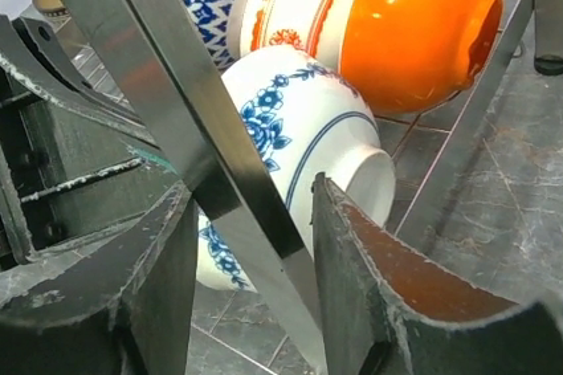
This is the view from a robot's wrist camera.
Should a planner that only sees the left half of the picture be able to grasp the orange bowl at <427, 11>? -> No
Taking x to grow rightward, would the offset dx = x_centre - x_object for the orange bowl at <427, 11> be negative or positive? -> Negative
